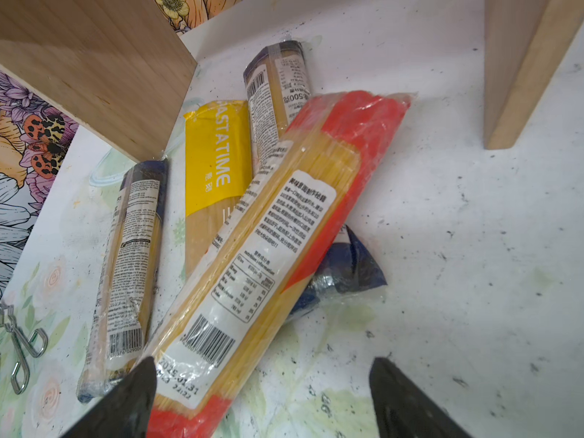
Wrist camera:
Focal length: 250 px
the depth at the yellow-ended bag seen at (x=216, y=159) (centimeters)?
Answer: about 25.6 centimeters
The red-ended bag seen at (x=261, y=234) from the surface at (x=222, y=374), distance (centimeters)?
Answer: about 8.4 centimeters
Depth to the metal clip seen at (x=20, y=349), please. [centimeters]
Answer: about 32.2 centimeters
